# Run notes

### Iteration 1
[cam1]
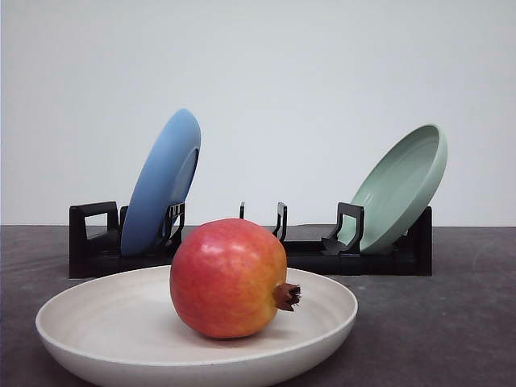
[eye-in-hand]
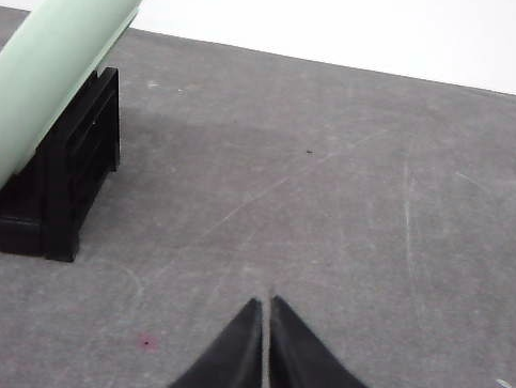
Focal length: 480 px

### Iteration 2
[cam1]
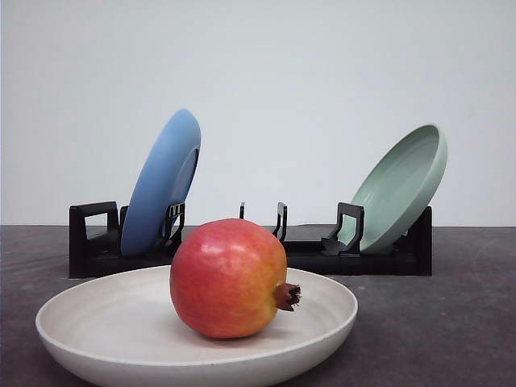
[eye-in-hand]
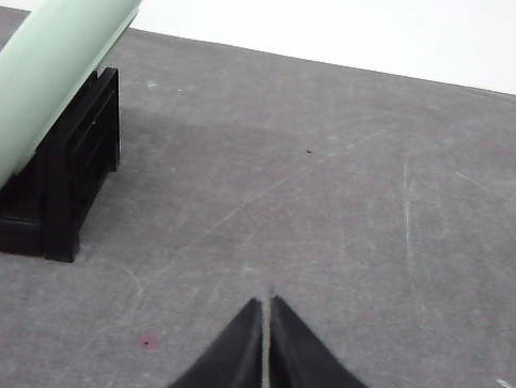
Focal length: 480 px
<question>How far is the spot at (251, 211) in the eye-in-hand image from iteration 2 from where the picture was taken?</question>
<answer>36 centimetres.</answer>
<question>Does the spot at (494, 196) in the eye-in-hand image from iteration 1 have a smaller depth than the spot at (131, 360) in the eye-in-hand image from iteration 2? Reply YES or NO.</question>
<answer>NO.</answer>
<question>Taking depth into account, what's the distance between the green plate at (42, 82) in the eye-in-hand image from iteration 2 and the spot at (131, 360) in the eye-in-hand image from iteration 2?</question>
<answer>14 centimetres.</answer>
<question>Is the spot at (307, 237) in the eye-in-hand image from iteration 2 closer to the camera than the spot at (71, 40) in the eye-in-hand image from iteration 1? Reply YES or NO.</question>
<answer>NO.</answer>
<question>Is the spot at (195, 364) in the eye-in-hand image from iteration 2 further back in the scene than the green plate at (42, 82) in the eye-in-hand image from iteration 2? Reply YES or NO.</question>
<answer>NO.</answer>
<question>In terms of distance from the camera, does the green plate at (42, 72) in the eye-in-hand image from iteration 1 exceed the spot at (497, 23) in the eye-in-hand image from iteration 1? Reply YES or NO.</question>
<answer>NO.</answer>
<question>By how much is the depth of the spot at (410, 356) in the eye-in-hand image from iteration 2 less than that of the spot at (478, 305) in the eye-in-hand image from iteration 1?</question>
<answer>4 centimetres.</answer>
